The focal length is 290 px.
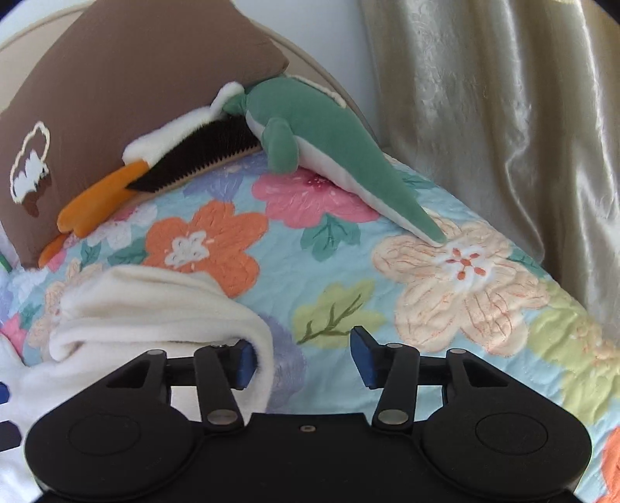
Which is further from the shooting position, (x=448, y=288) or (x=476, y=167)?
(x=476, y=167)

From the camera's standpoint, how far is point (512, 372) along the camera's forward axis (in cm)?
13.8

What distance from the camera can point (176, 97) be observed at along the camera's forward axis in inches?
14.04

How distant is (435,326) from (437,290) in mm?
30

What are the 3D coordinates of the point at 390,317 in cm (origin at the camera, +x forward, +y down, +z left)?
(18.9, 3.4, -5.7)

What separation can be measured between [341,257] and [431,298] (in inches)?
3.16

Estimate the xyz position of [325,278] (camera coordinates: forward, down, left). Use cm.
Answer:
(22.5, 0.9, -1.5)

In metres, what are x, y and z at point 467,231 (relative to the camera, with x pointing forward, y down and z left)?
(0.226, -0.031, -0.142)

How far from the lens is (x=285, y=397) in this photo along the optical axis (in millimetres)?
165

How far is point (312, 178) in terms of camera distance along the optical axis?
31.7 cm

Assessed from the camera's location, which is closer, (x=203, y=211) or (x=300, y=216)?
(x=300, y=216)

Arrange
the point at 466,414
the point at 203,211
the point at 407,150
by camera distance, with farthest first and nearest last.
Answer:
1. the point at 407,150
2. the point at 203,211
3. the point at 466,414

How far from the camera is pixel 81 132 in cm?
31.6

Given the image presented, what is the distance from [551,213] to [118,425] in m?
0.519

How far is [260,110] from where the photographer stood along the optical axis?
0.336 meters

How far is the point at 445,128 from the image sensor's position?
19.01 inches

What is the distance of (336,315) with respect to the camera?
0.655 feet

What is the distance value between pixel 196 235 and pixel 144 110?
0.244m

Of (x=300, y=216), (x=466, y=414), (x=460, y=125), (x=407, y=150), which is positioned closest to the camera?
(x=466, y=414)

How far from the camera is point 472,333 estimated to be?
0.538 ft

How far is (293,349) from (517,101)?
46.7 cm

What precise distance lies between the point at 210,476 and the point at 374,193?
0.243 metres

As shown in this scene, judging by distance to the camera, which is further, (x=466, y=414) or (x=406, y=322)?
(x=406, y=322)
